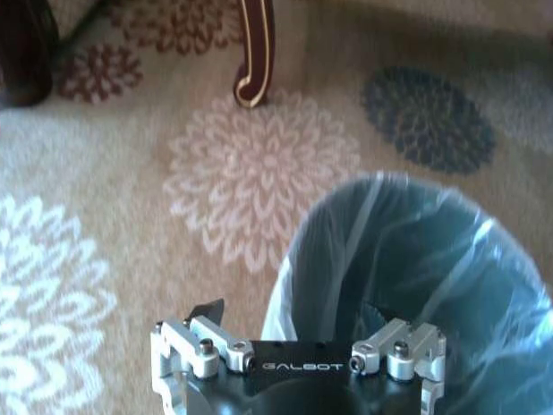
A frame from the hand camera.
From the viewpoint of this photo, the spot at pixel (165, 121) is 694 millimeters away.
The distance from the camera to the spot at pixel (76, 272) is 482 millimeters.
The distance between the lens and the spot at pixel (182, 241) is 532 millimeters.
The picture puts the spot at pixel (6, 164) at a depth of 582 millimeters.
The distance between the lens and the spot at pixel (383, 115) is 785 millimeters.
Of the two, the spot at pixel (164, 205) and the spot at pixel (498, 329), the farther is the spot at pixel (164, 205).
